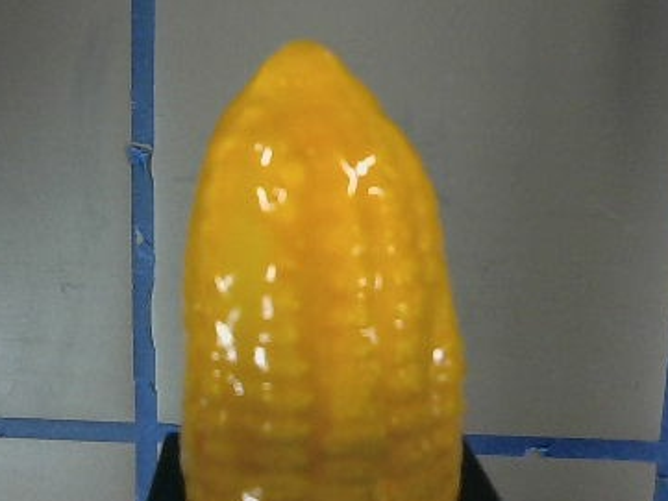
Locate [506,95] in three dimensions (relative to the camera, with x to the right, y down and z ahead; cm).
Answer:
(7.2, -6.5, 36.2)

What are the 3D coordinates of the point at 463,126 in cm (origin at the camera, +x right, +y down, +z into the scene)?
(5.5, -5.3, 36.5)

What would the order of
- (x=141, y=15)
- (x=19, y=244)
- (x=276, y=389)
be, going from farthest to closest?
(x=19, y=244), (x=141, y=15), (x=276, y=389)

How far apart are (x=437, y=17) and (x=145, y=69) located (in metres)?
0.125

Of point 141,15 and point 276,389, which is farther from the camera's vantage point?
point 141,15

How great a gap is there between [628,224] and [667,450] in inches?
4.20

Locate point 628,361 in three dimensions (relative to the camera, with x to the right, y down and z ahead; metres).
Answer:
(0.129, 0.048, 0.396)

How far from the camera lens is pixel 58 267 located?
37.5 cm

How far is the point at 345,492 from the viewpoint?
0.390 ft

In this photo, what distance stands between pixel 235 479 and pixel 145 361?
278 mm

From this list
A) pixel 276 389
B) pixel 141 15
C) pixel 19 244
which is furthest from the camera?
pixel 19 244

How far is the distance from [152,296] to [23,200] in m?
0.071

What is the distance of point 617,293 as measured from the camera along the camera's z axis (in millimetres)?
387

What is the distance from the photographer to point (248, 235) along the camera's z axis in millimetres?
117

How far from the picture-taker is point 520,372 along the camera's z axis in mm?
395

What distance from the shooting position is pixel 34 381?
0.389 m

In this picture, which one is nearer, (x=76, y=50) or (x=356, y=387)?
(x=356, y=387)

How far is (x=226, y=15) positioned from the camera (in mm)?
349

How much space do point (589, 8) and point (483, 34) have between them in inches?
1.72

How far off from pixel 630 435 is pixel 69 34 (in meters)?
0.304

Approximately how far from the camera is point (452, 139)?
36.6 cm

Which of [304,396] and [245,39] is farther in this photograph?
[245,39]

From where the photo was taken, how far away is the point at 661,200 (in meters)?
0.377
